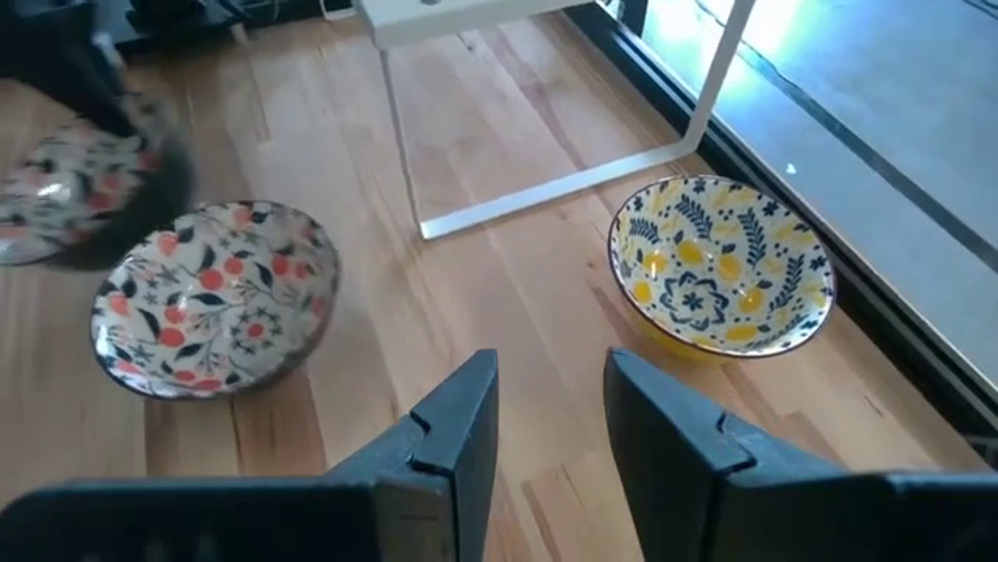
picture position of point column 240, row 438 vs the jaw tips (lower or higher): Lower.
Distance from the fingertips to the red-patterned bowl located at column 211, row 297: 27.1 cm.
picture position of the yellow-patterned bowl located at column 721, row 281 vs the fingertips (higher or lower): Higher.
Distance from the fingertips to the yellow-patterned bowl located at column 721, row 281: 24.0 cm.
